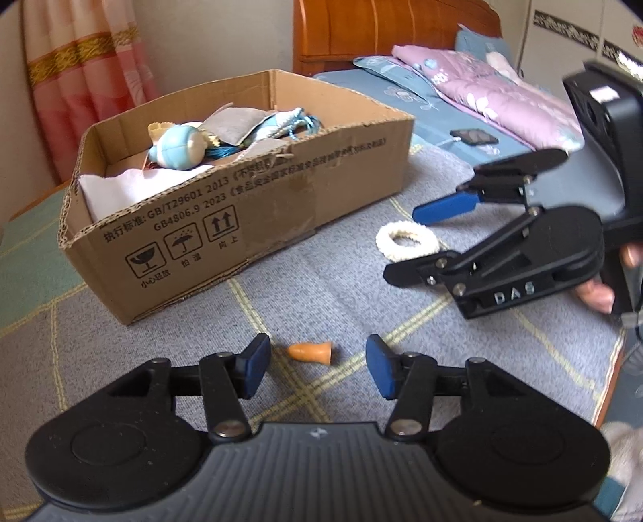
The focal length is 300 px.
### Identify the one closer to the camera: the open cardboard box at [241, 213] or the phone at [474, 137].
The open cardboard box

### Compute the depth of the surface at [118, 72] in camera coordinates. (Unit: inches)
About 19.3in

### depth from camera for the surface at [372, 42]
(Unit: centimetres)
About 102.0cm

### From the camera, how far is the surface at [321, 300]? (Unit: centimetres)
About 19.0cm

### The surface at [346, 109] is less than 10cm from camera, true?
No

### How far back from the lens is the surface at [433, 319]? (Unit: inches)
About 7.2in

